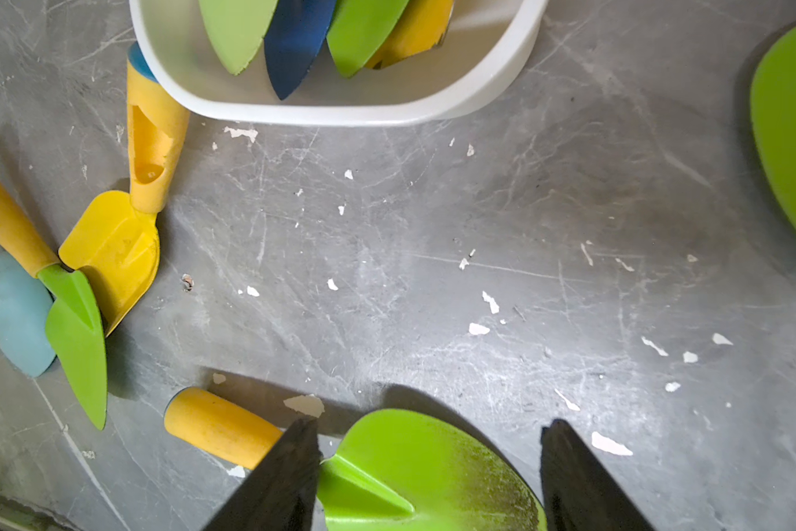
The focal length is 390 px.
Hey, is the hand aimed at the green shovel near (427, 488) to within about 5 cm?
a. Yes
b. No
b
Tell me how much farther the gripper must advance to line up with the green shovel near (427, 488).
a. 2.9 cm
b. 4.5 cm
b
